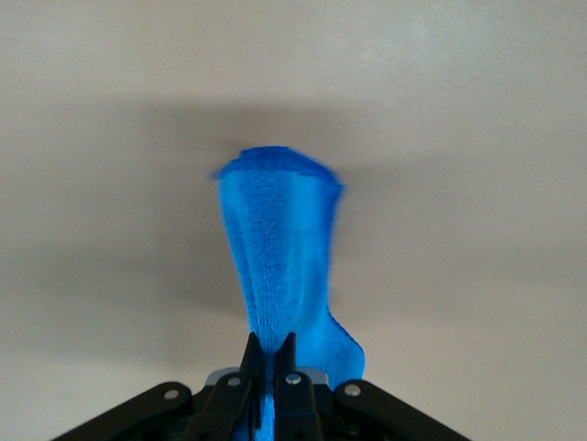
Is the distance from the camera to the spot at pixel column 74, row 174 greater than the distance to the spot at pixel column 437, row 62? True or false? true
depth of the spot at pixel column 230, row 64 approximately 9.7 in
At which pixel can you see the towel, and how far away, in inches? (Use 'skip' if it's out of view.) column 280, row 249, 6.2 in
